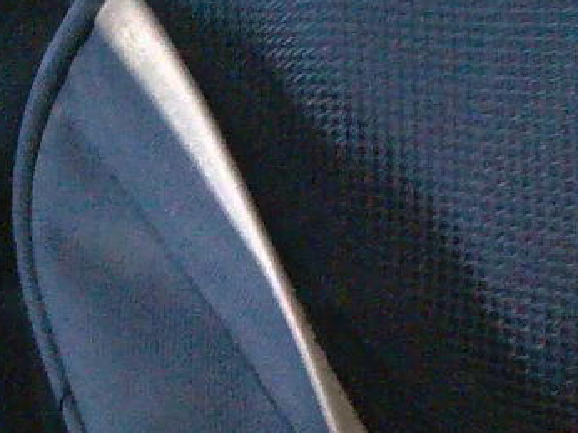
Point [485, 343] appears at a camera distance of 9 centimeters.
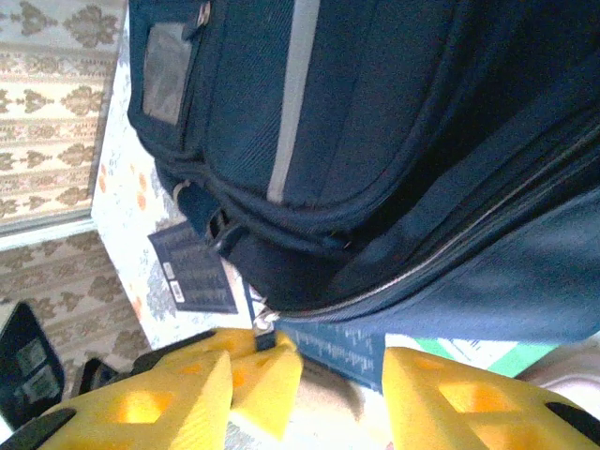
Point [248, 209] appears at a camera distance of 20 centimeters.
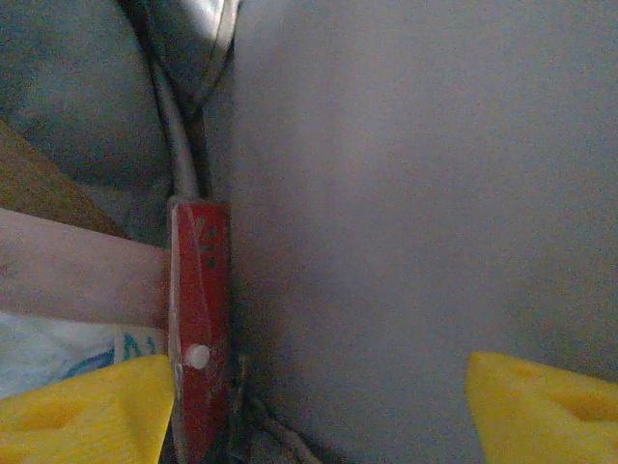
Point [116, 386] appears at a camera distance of 7 centimeters.
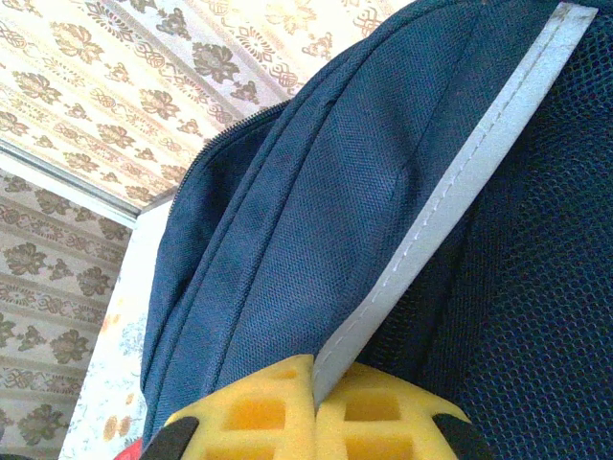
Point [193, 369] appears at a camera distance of 12 centimeters.
